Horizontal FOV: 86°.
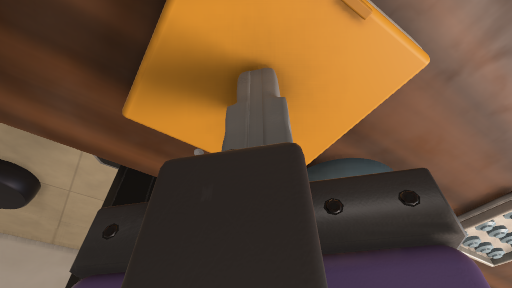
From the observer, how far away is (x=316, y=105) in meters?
0.164

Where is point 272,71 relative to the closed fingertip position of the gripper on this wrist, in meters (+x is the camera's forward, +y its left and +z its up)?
(-0.015, -0.006, 0.007)

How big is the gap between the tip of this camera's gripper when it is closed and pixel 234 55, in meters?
0.025

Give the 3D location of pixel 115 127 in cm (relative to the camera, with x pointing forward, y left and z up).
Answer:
(21.5, 11.0, 1.3)

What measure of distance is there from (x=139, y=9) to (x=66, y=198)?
1.862 metres

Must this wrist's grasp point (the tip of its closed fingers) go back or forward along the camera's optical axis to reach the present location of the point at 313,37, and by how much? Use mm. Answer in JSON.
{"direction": "back", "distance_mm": 20}

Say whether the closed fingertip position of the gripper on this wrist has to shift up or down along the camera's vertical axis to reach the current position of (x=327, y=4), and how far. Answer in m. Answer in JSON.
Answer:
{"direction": "up", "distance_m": 0.033}

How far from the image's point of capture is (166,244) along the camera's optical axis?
4.5 centimetres

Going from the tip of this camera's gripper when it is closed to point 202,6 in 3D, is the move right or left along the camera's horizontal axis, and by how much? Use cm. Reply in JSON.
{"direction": "left", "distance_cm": 2.7}

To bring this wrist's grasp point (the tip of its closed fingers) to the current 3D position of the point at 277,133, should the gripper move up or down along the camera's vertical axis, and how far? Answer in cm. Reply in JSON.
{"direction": "down", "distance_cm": 2.6}

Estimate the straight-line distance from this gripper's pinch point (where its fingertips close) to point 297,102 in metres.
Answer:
0.024

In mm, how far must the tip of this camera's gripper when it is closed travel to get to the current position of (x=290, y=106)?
22

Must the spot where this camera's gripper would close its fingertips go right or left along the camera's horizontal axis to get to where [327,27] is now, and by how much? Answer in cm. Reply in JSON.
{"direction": "right", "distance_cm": 3.2}

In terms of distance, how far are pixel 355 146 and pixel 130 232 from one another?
0.198 m

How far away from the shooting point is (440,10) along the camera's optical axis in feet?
0.510

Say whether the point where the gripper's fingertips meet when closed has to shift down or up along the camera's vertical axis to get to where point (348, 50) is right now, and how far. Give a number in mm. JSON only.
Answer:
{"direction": "up", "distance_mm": 18}

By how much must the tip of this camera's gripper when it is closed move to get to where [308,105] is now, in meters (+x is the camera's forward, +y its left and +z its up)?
(0.009, -0.029, -0.007)

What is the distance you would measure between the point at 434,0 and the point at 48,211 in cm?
217.2

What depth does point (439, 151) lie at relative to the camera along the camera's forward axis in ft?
0.780

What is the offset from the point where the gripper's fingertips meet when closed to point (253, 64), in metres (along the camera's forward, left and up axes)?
(-0.010, 0.004, 0.012)
